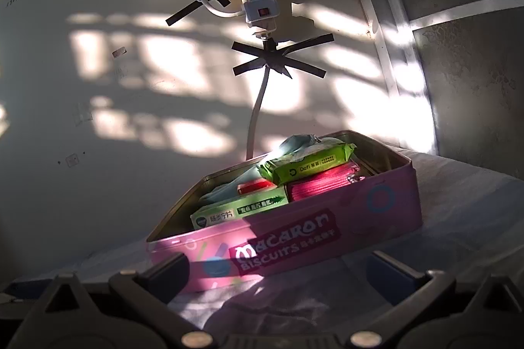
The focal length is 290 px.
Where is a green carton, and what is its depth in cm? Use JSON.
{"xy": [262, 200], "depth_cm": 34.6}
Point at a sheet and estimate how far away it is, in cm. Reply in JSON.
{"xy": [486, 221], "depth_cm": 23.6}
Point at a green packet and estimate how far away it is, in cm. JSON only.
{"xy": [320, 157], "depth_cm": 36.5}
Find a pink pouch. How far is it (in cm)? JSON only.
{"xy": [339, 176], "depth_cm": 35.3}
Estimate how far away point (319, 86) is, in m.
0.593
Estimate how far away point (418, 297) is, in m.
0.071
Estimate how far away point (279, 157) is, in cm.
42.1
